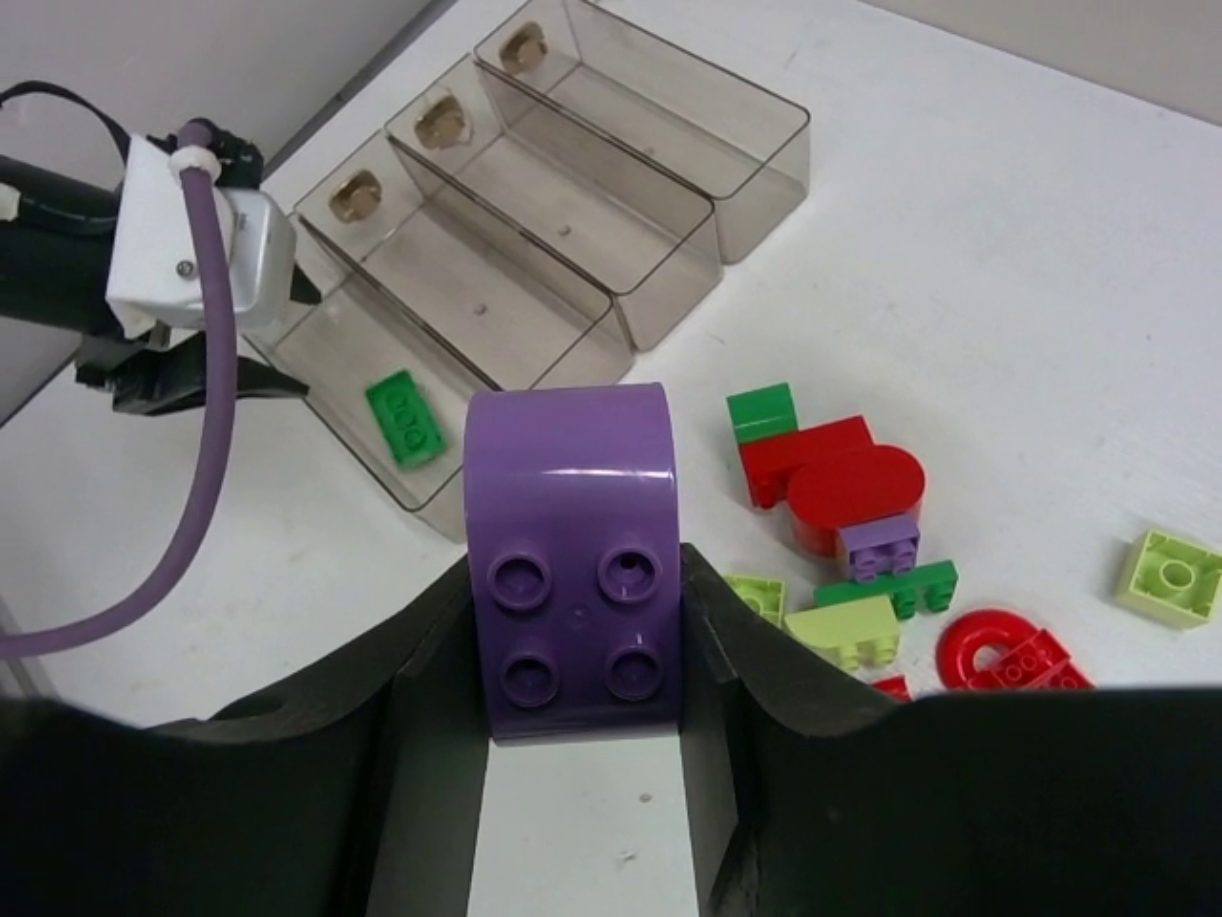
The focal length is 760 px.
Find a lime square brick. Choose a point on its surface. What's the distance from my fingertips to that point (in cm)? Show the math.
Where the fingertips would meet: at (588, 562), depth ≈ 14.9 cm
Lime square brick: at (1169, 583), depth ≈ 33.3 cm
Ahead = object depth − fingertip depth = 33.3 − 14.9 = 18.4 cm
Right of the fingertips ≈ 25.3 cm
Down from the fingertips ≈ 3.4 cm
Straight-line distance = √(ahead² + right² + down²) = √(18.4² + 25.3² + 3.4²) = 31.5 cm
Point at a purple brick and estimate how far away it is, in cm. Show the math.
Position in the image: (566, 467)
Edge pixels: (565, 391), (584, 731)
Span in the image = √((584 − 565)² + (731 − 391)²) = 341 px
Physical span ≈ 5.4 cm
Depth = focal length × physical span / span in the image = 760 × 5.4 / 341 = 12.0 cm
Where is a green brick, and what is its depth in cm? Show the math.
Position in the image: (413, 438)
Edge pixels: (382, 432), (428, 409)
Span in the image = √((428 − 382)² + (432 − 409)²) = 51 px
Physical span ≈ 3.2 cm
Depth = focal length × physical span / span in the image = 760 × 3.2 / 51 = 47.7 cm
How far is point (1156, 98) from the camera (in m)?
0.439
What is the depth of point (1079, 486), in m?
0.367
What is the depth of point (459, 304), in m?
0.503
